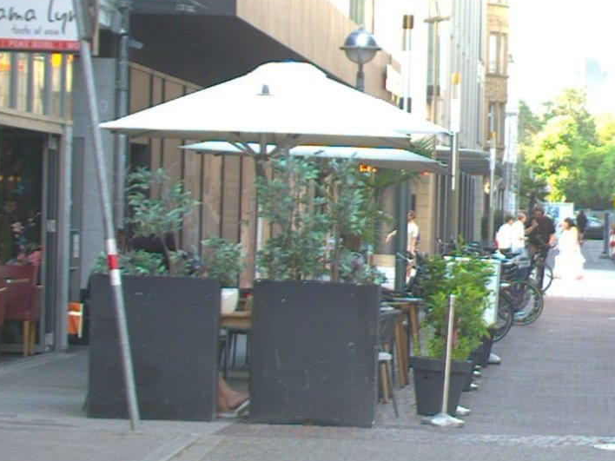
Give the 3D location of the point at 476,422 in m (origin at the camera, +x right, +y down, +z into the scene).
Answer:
(1.23, 1.39, 21.63)

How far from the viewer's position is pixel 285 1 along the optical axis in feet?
111

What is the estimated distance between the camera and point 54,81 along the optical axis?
1078 inches

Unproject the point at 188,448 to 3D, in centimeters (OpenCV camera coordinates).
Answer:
(-75, 136, 1877)

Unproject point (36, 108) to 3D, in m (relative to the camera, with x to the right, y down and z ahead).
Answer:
(-2.39, -1.07, 26.49)

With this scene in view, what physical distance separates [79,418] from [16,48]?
3984mm

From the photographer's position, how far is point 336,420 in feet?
68.0

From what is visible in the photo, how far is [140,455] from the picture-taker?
18128mm

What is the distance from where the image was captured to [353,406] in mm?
20738

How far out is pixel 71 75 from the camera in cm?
2817

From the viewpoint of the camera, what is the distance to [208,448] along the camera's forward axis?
18.8 m

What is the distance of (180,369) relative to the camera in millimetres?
20809

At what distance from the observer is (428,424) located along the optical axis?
21672 millimetres
